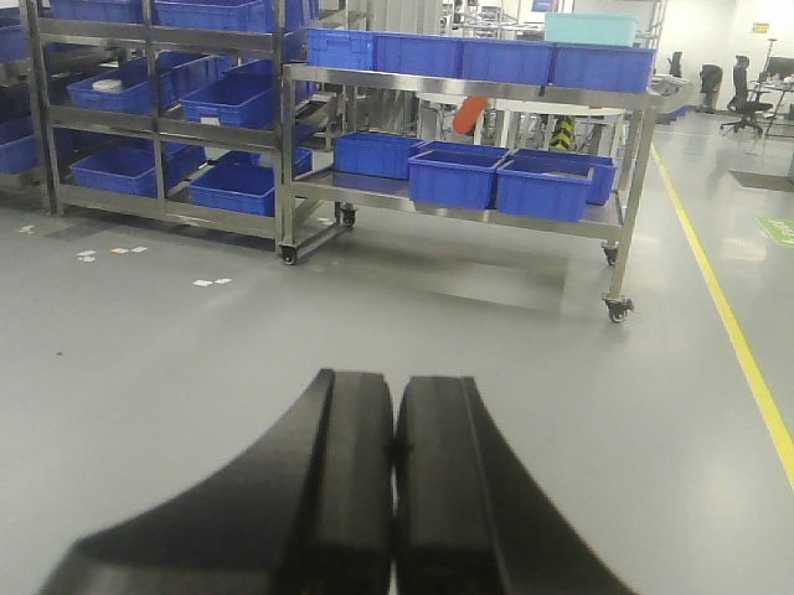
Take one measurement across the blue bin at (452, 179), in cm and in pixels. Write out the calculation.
Real size ≈ 32.8 cm
Edges: (411, 176), (495, 183)
Apparent size = sqrt((495 - 411)^2 + (183 - 176)^2) = 84 px
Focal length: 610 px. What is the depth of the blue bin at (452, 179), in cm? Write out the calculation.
Distance = focal length * real size / apparent size = 610 * 32.8 / 84 = 238.2 cm
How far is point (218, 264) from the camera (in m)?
2.646
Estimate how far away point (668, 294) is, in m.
2.725
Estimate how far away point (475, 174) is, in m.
2.351
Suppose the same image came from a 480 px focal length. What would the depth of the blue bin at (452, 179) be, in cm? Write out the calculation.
Distance = focal length * real size / apparent size = 480 * 32.8 / 84 = 187.4 cm
